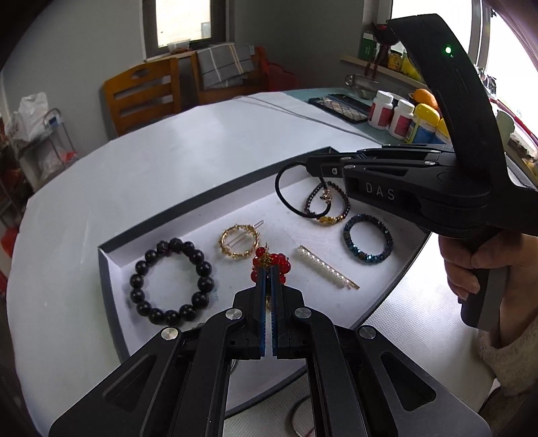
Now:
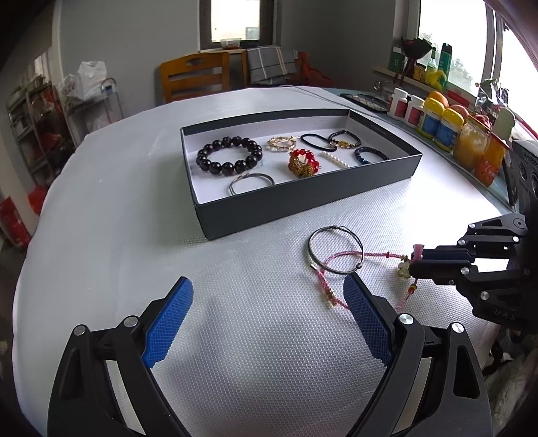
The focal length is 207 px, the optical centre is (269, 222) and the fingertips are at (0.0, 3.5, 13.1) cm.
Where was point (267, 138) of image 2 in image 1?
[217, 231]
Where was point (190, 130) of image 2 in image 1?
[109, 243]
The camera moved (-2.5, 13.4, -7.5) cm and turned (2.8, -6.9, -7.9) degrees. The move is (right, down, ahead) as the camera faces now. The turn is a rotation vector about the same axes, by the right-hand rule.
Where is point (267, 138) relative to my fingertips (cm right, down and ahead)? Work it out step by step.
In image 1: (217, 231)
Lens distortion: small
Corrected for the turn = (217, 231) rotated by (-2.8, 6.9, 7.9) degrees = (241, 235)
Disparity in y = 235 - 138 = 97 px
Pixels from centre = 235 - 222 = 13 px
Depth = (focal length * move down - pixels from centre * move ahead) / disparity = (207 * 13.4 - 13 * (-7.5)) / 97 = (2773.8 - (-97.5)) / 97 = 2871.3 / 97 = 29.6 cm
Right of the camera ≈ -0.3 cm
Down from the camera ≈ -12.7 cm
Offset = (right, down, depth) - fingertips = (-0.3, -12.7, 29.6) - (0.0, 3.5, 13.1) = (-0.3, -16.2, 16.5) cm
Is that point where the fingertips would close? no
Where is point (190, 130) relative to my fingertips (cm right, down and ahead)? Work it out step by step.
In image 1: (109, 243)
Lens distortion: too large to triangulate
Estimated depth ≈ 24.4 cm
Right of the camera ≈ -10.6 cm
Down from the camera ≈ -12.3 cm
Offset = (right, down, depth) - fingertips = (-10.6, -12.3, 24.4) - (0.0, 3.5, 13.1) = (-10.6, -15.8, 11.3) cm
Is that point where the fingertips would close? no
